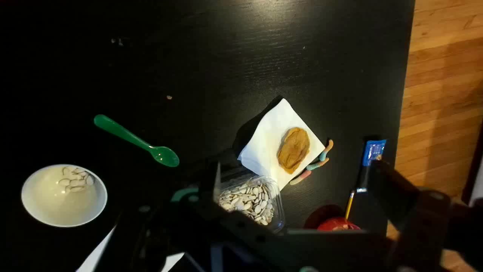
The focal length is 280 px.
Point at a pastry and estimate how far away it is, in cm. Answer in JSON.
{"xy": [293, 150], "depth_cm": 57.4}
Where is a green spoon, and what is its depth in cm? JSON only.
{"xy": [132, 137], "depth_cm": 48.7}
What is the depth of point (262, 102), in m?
0.529
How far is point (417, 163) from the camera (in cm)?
176.1
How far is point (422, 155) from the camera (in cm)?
174.8
